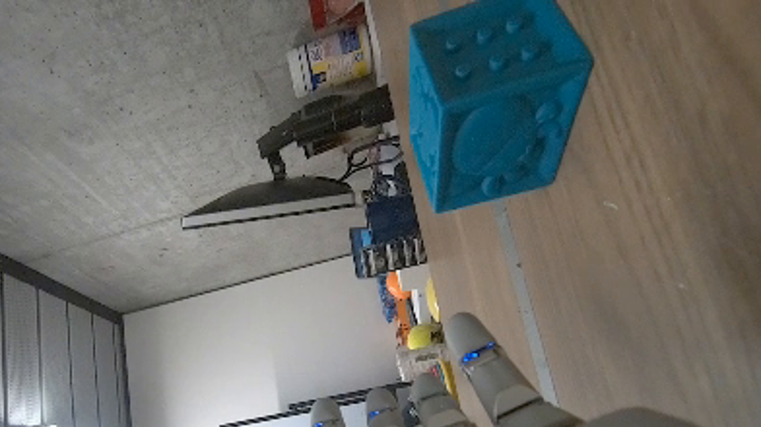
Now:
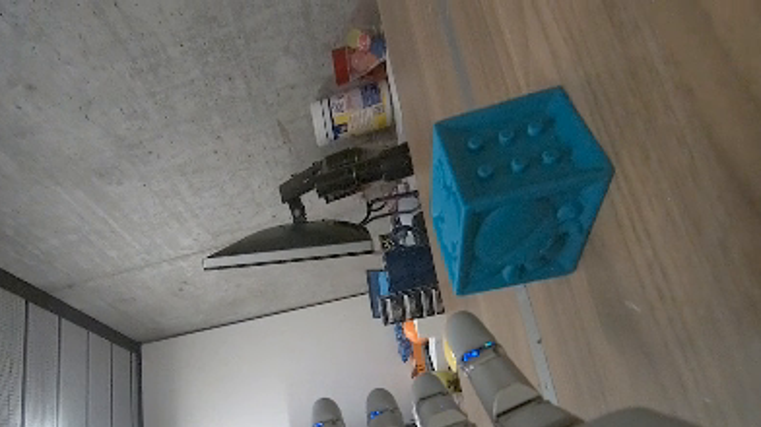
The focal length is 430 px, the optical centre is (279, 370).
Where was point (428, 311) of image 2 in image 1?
[410, 261]
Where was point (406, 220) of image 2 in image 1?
[387, 169]
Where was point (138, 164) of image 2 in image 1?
[109, 121]
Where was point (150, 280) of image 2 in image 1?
[129, 247]
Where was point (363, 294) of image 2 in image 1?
[348, 254]
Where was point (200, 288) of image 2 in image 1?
[181, 253]
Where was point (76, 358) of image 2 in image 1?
[57, 331]
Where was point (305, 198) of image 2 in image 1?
[285, 154]
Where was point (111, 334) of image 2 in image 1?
[92, 305]
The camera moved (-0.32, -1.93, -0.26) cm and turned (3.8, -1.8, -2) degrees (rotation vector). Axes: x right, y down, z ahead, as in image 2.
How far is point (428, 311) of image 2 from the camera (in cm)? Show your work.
Match in image 1: (410, 261)
Lens distortion: small, but non-square pixels can throw off triangulation
Depth ≈ 70.0 cm
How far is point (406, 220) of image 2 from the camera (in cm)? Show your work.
Match in image 1: (387, 169)
Lens distortion: small, but non-square pixels can throw off triangulation
Depth ≈ 95.0 cm
